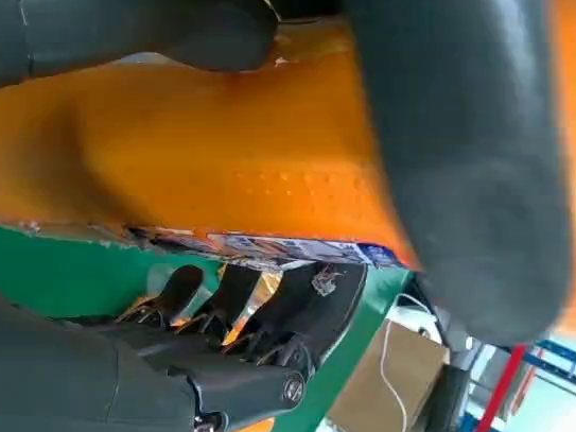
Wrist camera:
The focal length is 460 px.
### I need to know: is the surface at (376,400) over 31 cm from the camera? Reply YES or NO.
YES

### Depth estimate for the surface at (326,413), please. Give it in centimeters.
72.8 cm

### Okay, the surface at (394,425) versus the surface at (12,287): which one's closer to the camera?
the surface at (12,287)

